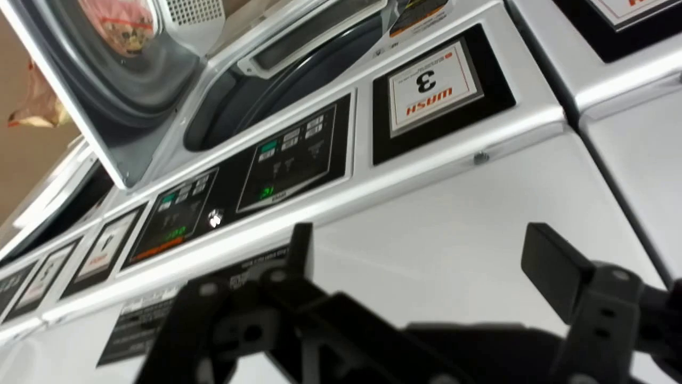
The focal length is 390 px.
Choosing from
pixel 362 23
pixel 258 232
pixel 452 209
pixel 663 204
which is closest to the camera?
pixel 663 204

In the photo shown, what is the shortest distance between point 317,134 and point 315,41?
22.57 inches

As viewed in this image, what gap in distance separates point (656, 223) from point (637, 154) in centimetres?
4.8

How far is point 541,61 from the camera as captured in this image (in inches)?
11.88

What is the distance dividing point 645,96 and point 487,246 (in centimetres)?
13.5

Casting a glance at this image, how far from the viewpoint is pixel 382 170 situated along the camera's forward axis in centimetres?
31.4

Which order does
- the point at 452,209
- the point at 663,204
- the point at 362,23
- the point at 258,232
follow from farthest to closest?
the point at 362,23 > the point at 258,232 > the point at 452,209 > the point at 663,204

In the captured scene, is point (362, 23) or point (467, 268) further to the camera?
point (362, 23)

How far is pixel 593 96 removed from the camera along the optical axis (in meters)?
0.249

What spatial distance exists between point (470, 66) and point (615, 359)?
11.91 inches

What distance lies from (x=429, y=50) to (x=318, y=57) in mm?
589

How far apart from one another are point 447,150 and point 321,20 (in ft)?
2.327

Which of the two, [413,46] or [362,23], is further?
[362,23]

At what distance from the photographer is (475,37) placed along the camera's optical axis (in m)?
0.366

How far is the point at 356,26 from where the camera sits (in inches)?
34.82

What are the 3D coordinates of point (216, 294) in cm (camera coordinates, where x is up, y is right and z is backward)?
(-2.7, -3.4, -10.6)

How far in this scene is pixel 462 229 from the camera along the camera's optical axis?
0.255 meters

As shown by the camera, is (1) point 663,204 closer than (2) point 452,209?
Yes

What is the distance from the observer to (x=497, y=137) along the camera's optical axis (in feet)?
0.894

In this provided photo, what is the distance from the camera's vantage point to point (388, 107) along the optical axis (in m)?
0.370

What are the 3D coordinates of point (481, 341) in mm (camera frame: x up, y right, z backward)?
(-35, 33, -93)

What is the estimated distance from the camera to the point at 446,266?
244mm

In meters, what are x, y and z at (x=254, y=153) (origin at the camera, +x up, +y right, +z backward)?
(0.048, -0.107, -0.467)
